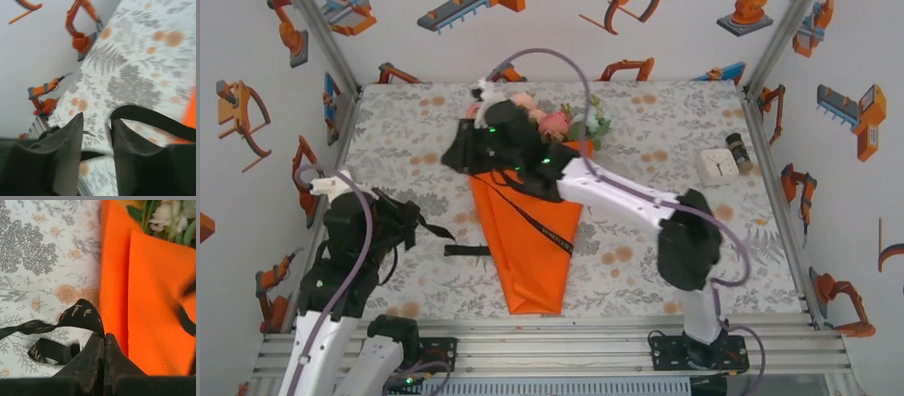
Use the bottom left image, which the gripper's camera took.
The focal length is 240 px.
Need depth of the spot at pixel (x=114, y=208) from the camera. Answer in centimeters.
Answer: 39.6 centimeters
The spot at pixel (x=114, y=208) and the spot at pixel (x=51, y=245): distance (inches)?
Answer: 4.8 inches
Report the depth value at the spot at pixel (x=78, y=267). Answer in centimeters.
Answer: 38.6 centimeters
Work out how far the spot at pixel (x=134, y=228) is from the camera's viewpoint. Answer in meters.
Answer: 0.406 meters
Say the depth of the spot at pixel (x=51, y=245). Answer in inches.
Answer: 14.5 inches
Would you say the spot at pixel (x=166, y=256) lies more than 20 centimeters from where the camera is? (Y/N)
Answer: Y
